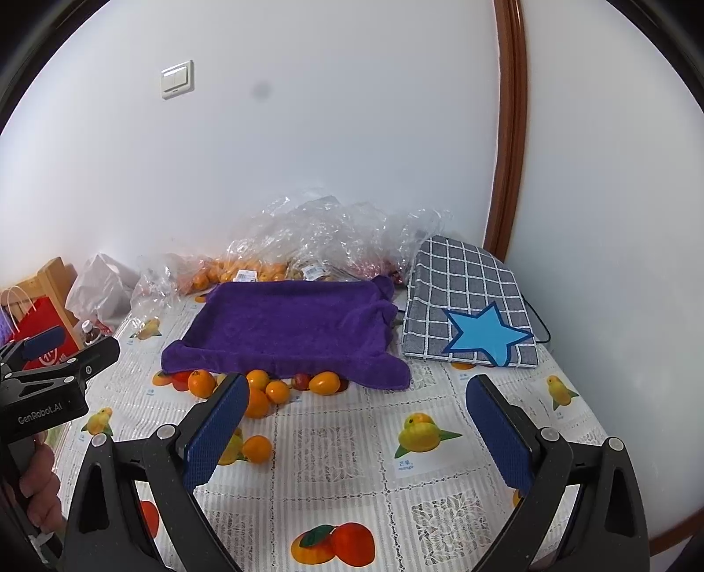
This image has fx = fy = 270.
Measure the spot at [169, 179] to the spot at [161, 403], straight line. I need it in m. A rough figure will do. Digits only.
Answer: 0.55
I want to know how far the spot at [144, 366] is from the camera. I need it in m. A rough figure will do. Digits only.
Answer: 0.37
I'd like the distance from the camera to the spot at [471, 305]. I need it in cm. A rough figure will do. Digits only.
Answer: 48
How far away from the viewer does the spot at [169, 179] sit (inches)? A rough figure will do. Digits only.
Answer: 21
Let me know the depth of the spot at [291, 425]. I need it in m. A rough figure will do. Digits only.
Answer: 0.31
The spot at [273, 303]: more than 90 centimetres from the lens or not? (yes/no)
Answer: no
